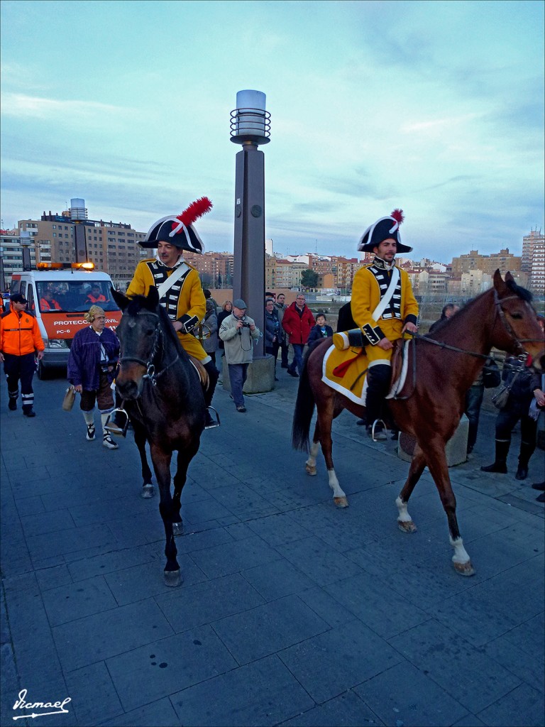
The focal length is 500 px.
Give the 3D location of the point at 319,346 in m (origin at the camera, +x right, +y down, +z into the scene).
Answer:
(0.63, -0.23, 6.65)

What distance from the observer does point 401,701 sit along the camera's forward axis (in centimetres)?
319

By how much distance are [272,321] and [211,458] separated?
22.3 feet

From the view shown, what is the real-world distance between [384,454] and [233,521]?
10.4 ft

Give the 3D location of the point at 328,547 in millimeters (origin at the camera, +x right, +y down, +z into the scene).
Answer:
(560, 1829, 4984)

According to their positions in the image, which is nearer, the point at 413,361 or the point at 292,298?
the point at 413,361

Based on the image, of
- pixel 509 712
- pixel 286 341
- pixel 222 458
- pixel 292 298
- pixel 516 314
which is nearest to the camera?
pixel 509 712

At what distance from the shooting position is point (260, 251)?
11656 mm

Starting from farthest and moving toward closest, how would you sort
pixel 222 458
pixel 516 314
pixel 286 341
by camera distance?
pixel 286 341
pixel 222 458
pixel 516 314

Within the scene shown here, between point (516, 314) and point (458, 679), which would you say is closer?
point (458, 679)

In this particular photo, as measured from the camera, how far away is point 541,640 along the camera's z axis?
3773mm

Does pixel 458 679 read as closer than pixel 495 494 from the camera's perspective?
Yes

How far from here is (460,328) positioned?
4848 millimetres

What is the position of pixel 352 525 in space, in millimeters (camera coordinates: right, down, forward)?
(867, 1760, 5449)

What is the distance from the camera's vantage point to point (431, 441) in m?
4.91

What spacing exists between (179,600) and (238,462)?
320 centimetres

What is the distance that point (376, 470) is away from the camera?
7043mm

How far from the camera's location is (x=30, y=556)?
470cm

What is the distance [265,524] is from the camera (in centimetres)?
541

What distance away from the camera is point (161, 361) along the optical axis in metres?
4.28

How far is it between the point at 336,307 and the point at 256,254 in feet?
88.4

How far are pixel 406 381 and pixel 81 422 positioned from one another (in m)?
6.47

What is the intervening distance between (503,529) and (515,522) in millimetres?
271
